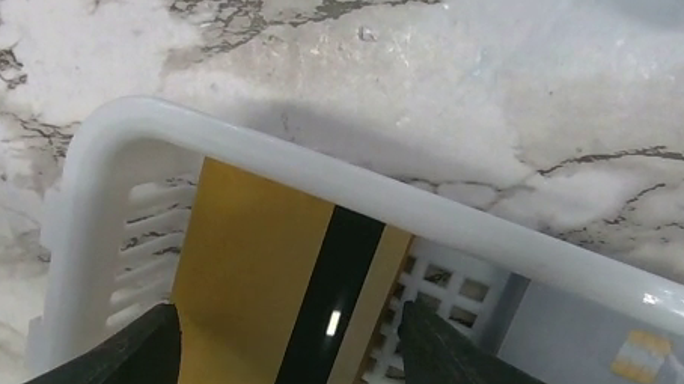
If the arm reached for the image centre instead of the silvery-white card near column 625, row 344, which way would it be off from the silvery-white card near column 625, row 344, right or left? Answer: left
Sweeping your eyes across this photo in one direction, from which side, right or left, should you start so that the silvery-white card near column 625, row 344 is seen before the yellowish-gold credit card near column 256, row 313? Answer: right
